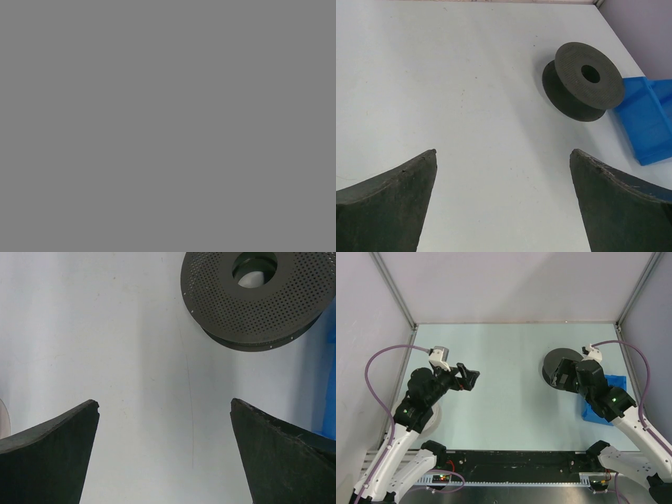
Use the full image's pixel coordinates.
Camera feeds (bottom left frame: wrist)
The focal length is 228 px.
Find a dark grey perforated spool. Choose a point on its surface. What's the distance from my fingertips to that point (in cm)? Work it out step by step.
Where the fingertips would meet: pixel (164, 404), depth ≈ 14.9 cm
Dark grey perforated spool: pixel (264, 295), depth ≈ 28.1 cm
Ahead = object depth - fingertip depth = 28.1 - 14.9 = 13.2 cm
Right of the fingertips ≈ 12.4 cm
Down from the fingertips ≈ -12.1 cm
Total distance = √(ahead² + right² + down²) = √(13.2² + 12.4² + (-12.1)²) = 21.8 cm
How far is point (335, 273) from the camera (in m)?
0.25
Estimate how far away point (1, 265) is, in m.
0.60
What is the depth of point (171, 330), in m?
0.40
